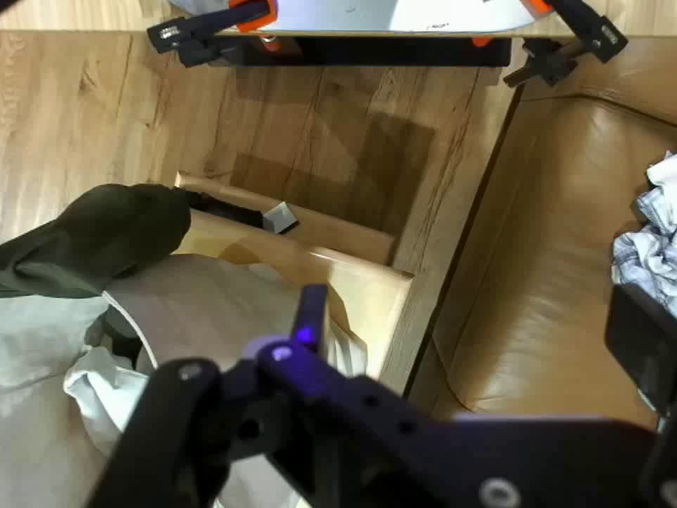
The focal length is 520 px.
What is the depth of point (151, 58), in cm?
120.0
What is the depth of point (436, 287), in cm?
137.2
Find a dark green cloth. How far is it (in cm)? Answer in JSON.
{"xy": [93, 240], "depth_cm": 54.5}
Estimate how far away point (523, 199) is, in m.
0.933
